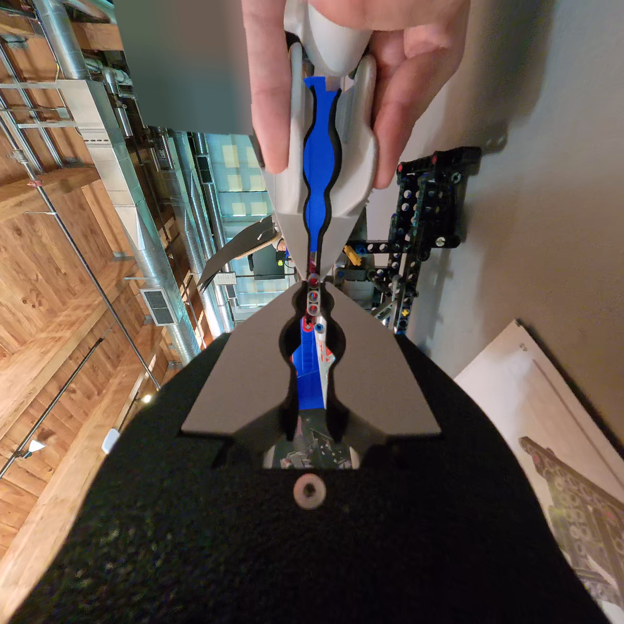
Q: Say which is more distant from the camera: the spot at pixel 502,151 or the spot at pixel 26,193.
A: the spot at pixel 26,193
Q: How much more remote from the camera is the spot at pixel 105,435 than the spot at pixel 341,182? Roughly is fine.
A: 3.04 meters
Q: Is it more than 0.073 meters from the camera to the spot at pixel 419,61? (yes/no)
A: yes
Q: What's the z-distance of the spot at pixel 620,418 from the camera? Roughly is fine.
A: 0.08 meters
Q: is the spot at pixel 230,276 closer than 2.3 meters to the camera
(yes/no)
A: no
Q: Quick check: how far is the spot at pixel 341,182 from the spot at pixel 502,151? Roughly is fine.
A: 0.07 meters
